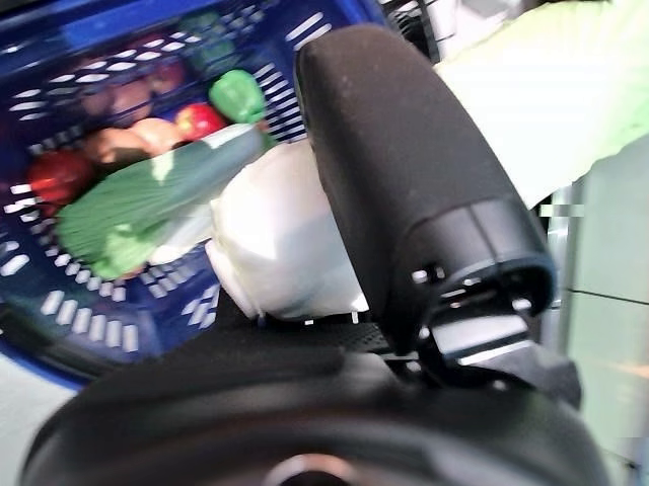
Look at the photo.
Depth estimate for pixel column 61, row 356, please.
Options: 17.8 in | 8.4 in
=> 8.4 in
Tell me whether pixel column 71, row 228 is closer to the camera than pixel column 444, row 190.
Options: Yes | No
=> No
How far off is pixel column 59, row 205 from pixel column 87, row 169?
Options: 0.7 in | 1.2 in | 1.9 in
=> 1.9 in
